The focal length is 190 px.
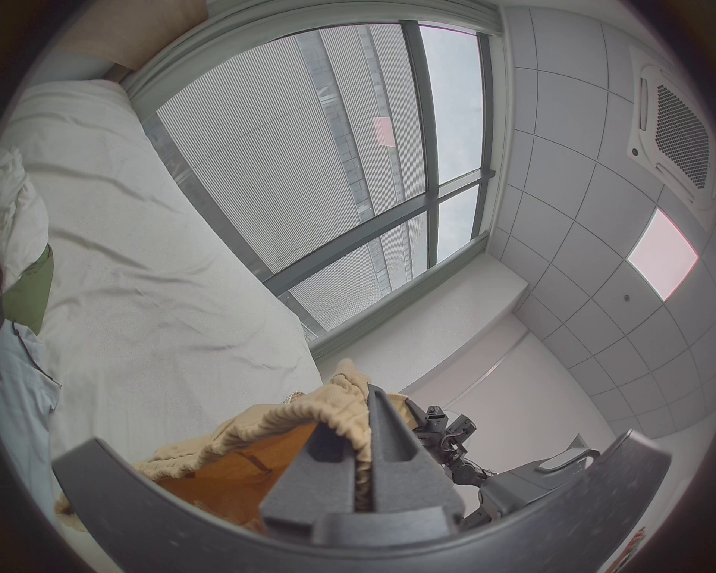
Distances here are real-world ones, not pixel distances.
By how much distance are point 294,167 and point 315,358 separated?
1835 millimetres

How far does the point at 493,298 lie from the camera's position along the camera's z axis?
2106mm

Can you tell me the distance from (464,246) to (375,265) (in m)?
1.321

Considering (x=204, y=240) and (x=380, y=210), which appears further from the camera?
(x=380, y=210)

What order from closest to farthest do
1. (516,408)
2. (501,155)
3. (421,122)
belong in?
1. (421,122)
2. (501,155)
3. (516,408)

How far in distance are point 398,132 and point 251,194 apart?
1.110 metres

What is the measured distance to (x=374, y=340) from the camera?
2181 millimetres

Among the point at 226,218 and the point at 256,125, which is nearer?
the point at 256,125

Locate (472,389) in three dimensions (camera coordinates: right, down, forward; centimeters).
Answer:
(152.9, 137.2, 216.2)

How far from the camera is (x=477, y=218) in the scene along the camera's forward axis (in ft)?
7.192

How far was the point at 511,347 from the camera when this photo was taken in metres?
2.300

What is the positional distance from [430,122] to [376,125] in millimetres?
468

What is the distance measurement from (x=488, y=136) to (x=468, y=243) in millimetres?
1311

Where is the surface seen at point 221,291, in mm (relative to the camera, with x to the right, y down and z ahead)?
(-567, 18, 703)

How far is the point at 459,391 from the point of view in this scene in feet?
7.227

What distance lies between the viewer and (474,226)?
2276 mm

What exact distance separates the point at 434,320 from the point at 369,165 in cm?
174.7

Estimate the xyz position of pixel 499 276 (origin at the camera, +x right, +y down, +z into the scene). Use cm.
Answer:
(190.6, -13.7, 224.3)

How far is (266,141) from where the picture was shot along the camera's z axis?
0.869 metres

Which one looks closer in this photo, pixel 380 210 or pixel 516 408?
pixel 380 210

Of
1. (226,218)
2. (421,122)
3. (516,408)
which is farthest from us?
(516,408)

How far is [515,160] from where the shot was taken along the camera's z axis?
1395 mm

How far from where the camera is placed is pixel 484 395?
207.1 centimetres
